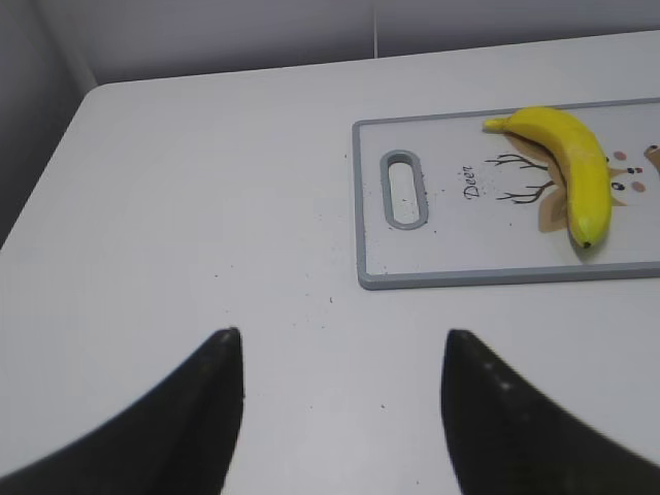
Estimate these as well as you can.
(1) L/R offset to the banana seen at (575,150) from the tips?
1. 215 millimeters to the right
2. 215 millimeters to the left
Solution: 1
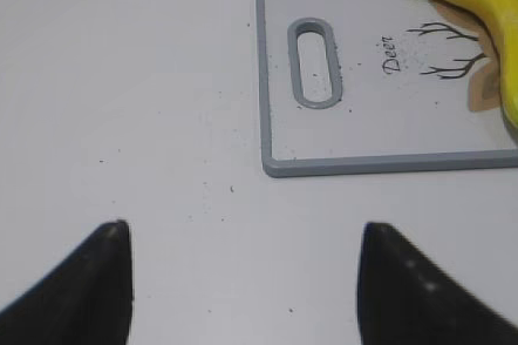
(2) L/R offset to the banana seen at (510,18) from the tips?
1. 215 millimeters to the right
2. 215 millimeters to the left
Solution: 1
